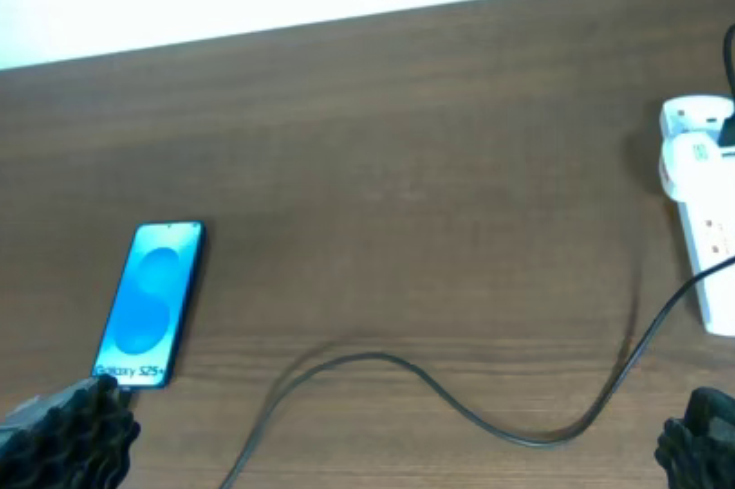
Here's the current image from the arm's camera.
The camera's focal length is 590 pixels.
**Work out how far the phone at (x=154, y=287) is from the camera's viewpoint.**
54.0 centimetres

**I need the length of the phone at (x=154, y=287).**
15.6 centimetres

